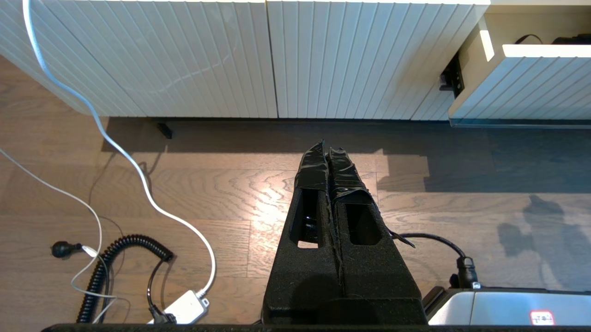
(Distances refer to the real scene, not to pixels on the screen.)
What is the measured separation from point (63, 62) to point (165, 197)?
0.349 metres

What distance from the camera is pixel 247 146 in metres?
0.795

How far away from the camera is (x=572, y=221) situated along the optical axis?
2.390ft

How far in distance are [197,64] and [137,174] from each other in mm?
387

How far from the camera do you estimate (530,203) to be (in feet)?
2.450

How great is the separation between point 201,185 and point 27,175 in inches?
17.55

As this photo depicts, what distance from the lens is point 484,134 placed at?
815mm

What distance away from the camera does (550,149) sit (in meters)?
0.799

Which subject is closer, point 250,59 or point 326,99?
point 250,59

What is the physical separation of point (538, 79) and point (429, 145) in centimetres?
40.0

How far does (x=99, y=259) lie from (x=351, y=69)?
2.201ft

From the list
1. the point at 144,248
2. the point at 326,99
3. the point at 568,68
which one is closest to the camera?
the point at 568,68

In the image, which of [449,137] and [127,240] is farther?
[449,137]

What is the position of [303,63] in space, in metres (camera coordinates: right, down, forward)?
(0.010, -0.183, 0.510)

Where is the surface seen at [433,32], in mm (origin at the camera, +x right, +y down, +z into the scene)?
(202, -206, 442)

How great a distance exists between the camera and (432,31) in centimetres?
44.1

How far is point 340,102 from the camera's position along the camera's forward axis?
625mm

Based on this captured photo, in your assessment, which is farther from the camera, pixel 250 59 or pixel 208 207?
pixel 208 207

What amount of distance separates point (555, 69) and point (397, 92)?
24.3 centimetres

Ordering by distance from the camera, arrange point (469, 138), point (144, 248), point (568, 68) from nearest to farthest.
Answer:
point (568, 68)
point (144, 248)
point (469, 138)

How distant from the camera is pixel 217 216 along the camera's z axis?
726mm

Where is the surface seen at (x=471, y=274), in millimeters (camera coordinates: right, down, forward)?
(287, 171, 492)

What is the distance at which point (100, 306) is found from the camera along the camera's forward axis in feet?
2.144
